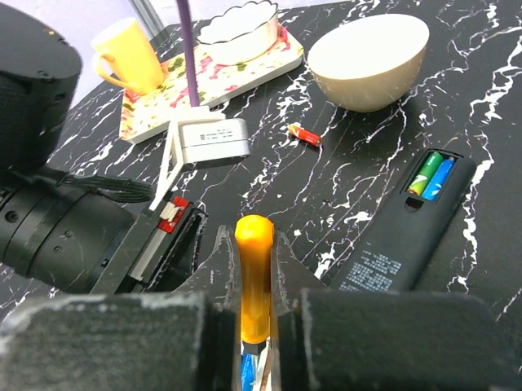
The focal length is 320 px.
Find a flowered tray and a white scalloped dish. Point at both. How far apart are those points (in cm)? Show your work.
Flowered tray: pixel (145, 113), depth ≈ 51.3 cm
White scalloped dish: pixel (243, 37), depth ≈ 46.4 cm
Difference across the image ≈ 18.9 cm
Depth difference = 51.3 − 46.4 = 4.9 cm
Total distance = √(difference across the image² + depth difference²) = √(18.9² + 4.9²) = 19.5 cm
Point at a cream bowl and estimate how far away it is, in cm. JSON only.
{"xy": [364, 64], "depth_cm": 34.7}
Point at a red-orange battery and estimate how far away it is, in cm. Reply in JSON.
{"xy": [302, 133], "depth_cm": 34.4}
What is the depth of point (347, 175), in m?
0.299
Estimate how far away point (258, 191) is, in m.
0.325
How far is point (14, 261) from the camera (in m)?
0.159
